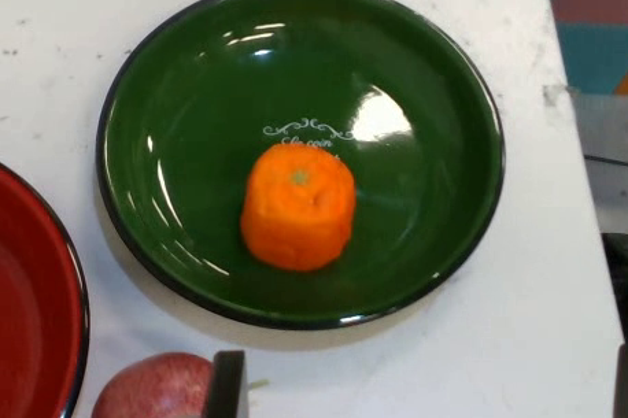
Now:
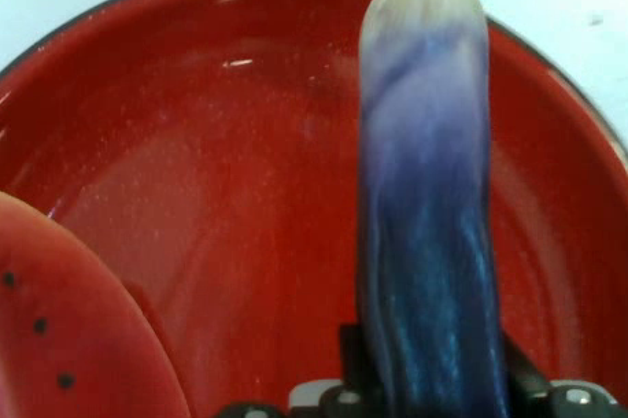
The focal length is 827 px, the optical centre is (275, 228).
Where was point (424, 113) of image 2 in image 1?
out of view
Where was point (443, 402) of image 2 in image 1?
out of view
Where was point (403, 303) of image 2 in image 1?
out of view
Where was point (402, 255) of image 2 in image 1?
out of view
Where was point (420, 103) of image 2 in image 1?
out of view
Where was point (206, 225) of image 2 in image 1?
out of view
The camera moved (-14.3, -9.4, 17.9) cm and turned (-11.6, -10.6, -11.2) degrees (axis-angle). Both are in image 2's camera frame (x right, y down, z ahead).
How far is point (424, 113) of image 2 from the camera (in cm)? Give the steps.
In image 1: out of view, so can't triangulate
Depth by eye ≈ 15.4 cm
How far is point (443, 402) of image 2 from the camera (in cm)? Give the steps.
In image 1: out of view, so can't triangulate
Depth by eye ≈ 14.8 cm
